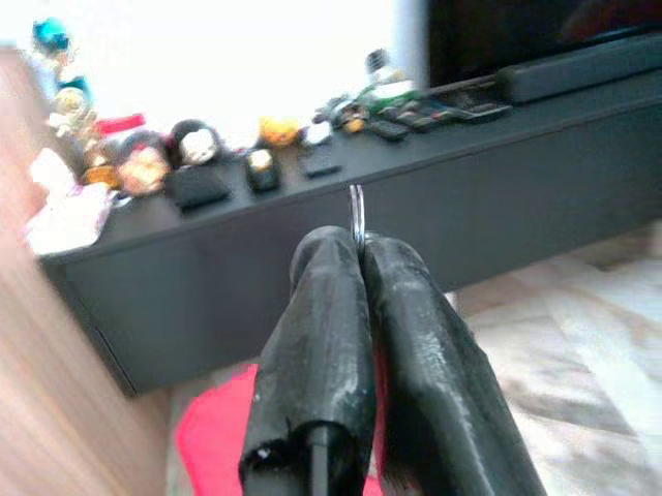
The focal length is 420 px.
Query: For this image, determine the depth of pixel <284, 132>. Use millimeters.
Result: 995 millimeters or so.
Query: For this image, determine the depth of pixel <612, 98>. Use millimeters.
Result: 905 millimeters or so.
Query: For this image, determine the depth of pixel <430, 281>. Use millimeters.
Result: 75 millimeters or so.
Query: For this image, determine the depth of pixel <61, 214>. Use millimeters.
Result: 685 millimeters or so.
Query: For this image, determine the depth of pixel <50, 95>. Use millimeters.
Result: 937 millimeters or so.
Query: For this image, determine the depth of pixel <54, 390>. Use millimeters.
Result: 628 millimeters or so.
